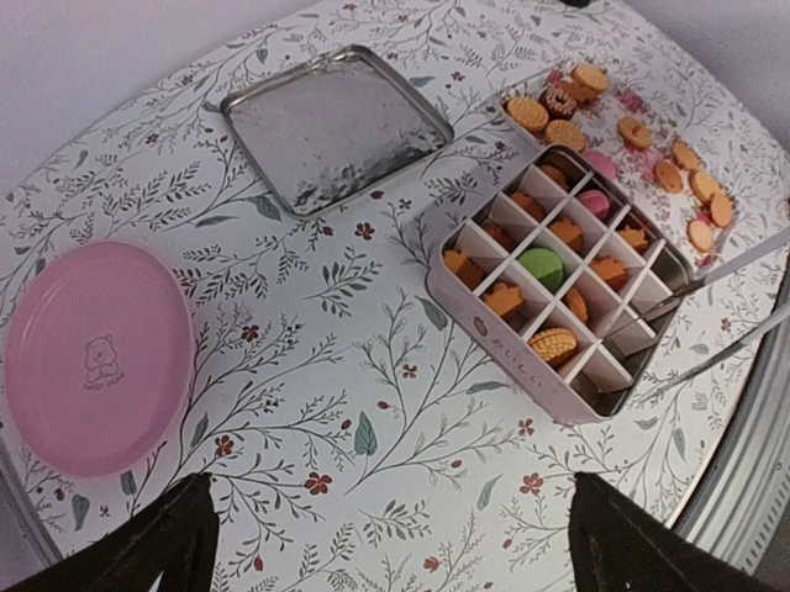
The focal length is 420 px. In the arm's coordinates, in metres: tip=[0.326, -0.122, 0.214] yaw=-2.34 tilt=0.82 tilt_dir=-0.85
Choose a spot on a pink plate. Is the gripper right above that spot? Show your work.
Pink plate: at (100, 348)
Where the gripper would land: (366, 464)
Offset right in the image ≈ -0.227 m
Offset up in the image ≈ 0.075 m
Image right, in the arm's axes = (cos(yaw), sin(yaw)) = (cos(-2.34), sin(-2.34)) = (-0.696, -0.718)
Image up, in the arm's axes = (-sin(yaw), cos(yaw)) = (0.718, -0.696)
Move = offset right × image right + offset up × image up = -0.227 × (-0.696, -0.718) + 0.075 × (0.718, -0.696) = (0.212, 0.111) m
New position = tip + move = (0.326, -0.122) + (0.212, 0.111) = (0.538, -0.011) m
Length of the move = √(0.212² + 0.111²) = 0.239 m
Lined up (within 0.02 m)? 0.239 ≥ 0.02, so no
